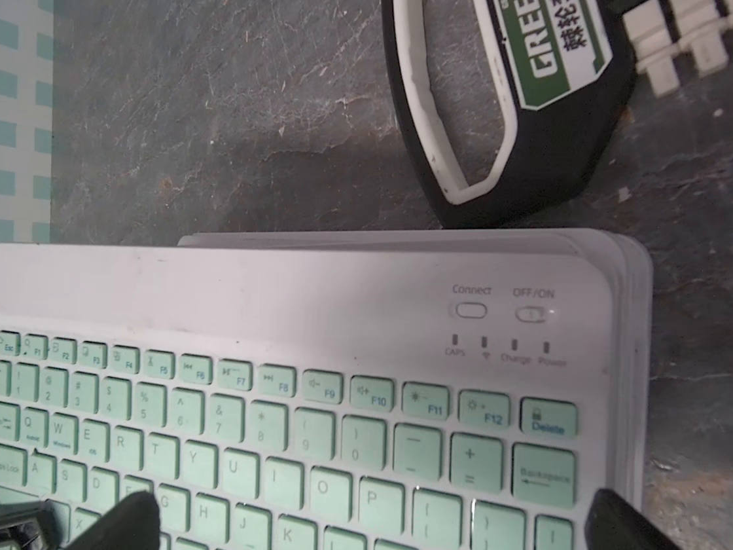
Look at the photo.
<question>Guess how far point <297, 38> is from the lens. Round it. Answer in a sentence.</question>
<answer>The depth is 26 centimetres.</answer>
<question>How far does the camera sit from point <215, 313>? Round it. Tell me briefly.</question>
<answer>16 centimetres.</answer>
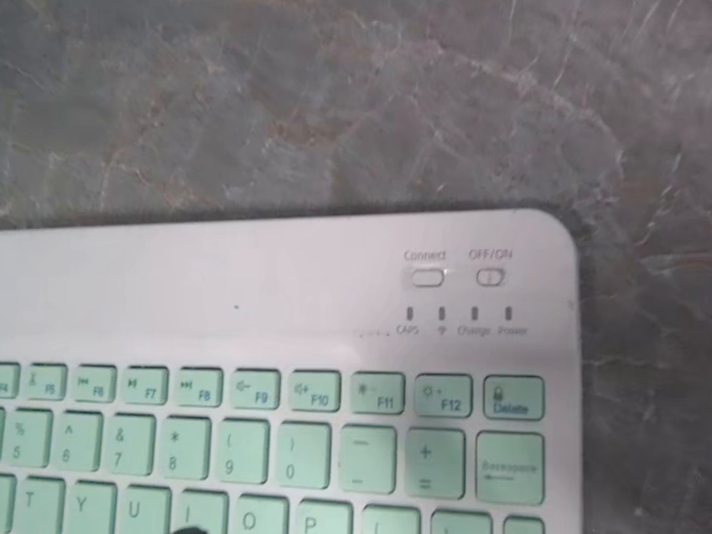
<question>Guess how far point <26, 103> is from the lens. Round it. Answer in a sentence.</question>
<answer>The depth is 21 centimetres.</answer>
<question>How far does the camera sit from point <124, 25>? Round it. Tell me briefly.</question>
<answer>20 centimetres.</answer>
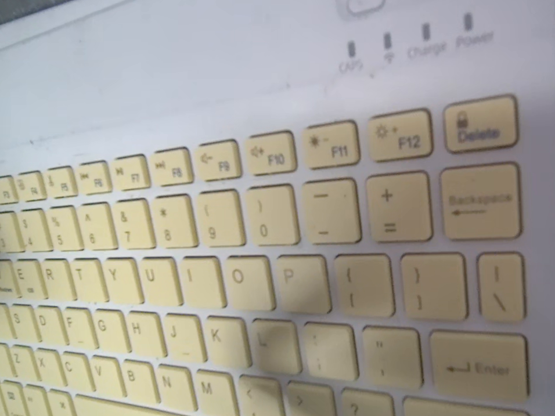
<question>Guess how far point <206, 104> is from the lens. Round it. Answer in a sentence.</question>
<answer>The depth is 11 centimetres.</answer>
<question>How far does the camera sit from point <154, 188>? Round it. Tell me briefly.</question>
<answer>13 centimetres.</answer>
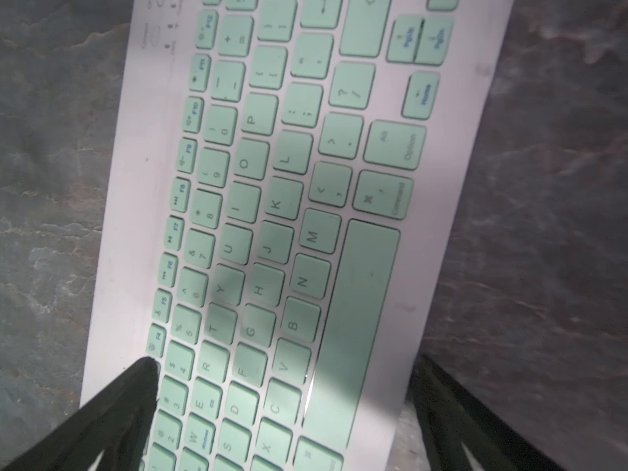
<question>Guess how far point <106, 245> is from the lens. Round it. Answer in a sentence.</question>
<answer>The depth is 13 centimetres.</answer>
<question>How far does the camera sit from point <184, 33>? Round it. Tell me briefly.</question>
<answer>11 centimetres.</answer>
